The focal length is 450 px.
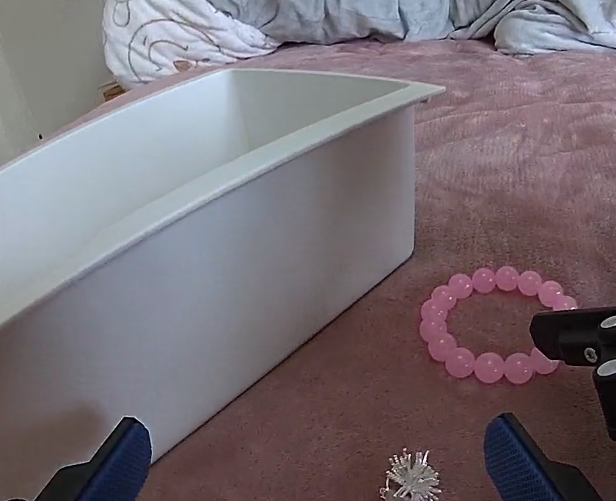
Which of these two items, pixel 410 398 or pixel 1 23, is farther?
pixel 1 23

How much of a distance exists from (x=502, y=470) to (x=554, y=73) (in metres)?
0.533

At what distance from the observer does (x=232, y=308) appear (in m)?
0.160

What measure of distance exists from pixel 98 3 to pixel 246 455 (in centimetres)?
204.1

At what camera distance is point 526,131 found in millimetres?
335

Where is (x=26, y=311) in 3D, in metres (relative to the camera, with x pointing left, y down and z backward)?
(0.071, 0.014, -0.097)

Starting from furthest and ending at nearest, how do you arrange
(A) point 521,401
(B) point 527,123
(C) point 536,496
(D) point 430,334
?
(B) point 527,123, (D) point 430,334, (A) point 521,401, (C) point 536,496

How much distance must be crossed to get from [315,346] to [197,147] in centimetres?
17.8

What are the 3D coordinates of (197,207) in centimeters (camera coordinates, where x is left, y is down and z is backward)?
(3.2, -1.3, -12.7)

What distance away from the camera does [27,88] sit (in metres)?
1.989

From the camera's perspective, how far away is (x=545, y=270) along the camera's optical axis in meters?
0.200

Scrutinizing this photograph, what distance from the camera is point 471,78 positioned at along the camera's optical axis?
511 mm

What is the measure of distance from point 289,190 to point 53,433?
0.115 metres

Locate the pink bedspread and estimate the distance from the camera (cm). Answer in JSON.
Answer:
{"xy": [565, 159], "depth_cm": 28.1}

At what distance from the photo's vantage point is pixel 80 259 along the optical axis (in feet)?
0.360

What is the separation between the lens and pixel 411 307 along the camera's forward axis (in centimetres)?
20.7

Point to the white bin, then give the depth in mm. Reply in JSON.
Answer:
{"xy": [133, 262], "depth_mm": 121}

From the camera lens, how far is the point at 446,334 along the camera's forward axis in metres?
0.182

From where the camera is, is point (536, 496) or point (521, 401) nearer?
point (536, 496)

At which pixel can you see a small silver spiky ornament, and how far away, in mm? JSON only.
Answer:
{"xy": [411, 485], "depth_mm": 123}

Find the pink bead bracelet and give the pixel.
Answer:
(492,331)
